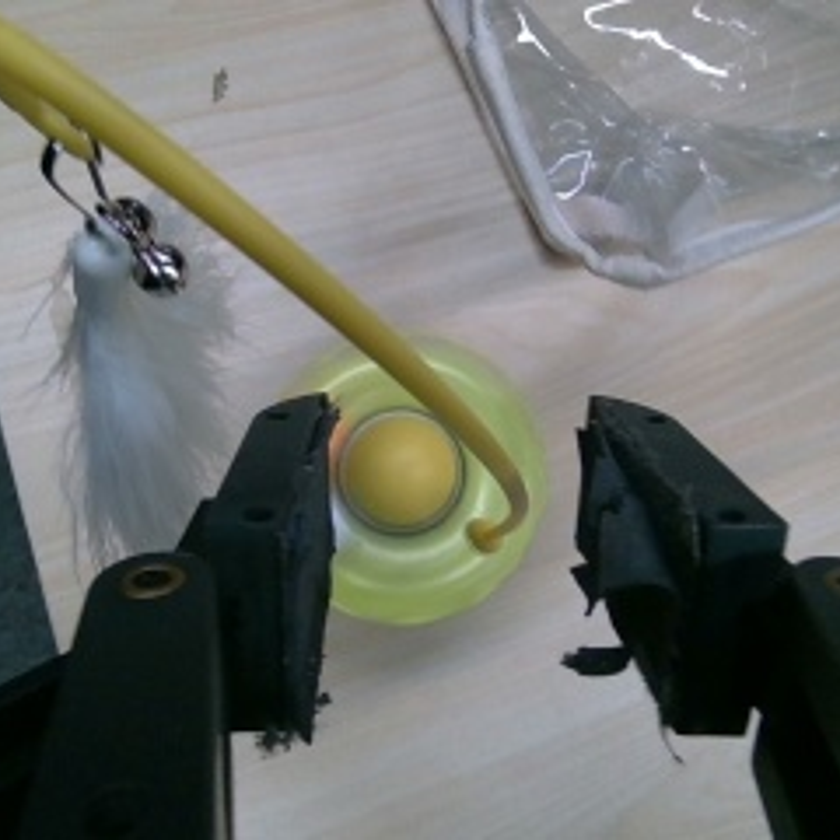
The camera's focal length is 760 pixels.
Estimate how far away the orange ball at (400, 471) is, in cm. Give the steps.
Actual size ≈ 3.5 cm
Opposite edges: (400, 411), (400, 533)
Apparent size = 533 − 411 = 122 px
Depth = focal length × actual size / apparent size = 760 × 3.5 / 122 = 21.8 cm
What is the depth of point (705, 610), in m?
0.076
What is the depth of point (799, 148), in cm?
33.0
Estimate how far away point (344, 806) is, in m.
0.253
